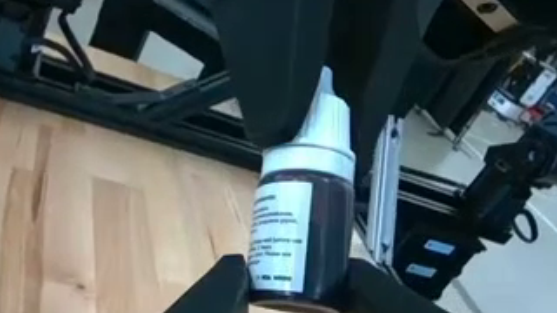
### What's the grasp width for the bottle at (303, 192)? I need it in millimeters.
About 17 millimeters.

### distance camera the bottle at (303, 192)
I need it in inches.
3.9 inches.

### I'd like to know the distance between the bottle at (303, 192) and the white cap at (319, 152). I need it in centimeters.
It comes to 0.8 centimeters.

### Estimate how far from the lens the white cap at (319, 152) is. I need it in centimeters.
The camera is 10.1 centimeters from the white cap at (319, 152).

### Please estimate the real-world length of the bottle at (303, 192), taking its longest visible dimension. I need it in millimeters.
That's around 41 millimeters.

